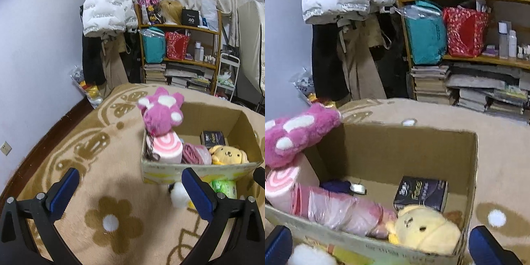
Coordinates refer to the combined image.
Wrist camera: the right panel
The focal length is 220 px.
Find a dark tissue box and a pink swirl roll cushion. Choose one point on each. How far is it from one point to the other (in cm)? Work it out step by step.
Dark tissue box: pixel (421, 193), depth ≈ 27.8 cm
Pink swirl roll cushion: pixel (283, 186), depth ≈ 22.3 cm
Gap across the image ≈ 16.0 cm
Depth gap = 27.8 − 22.3 = 5.5 cm
Total distance = √(gap across the image² + depth gap²) = √(16.0² + 5.5²) = 16.9 cm
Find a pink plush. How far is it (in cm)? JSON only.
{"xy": [295, 134], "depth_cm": 23.3}
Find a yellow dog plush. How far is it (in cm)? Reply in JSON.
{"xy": [428, 232], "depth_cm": 18.6}
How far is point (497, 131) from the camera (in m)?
0.414
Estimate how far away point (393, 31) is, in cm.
110.8
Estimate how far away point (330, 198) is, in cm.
22.6
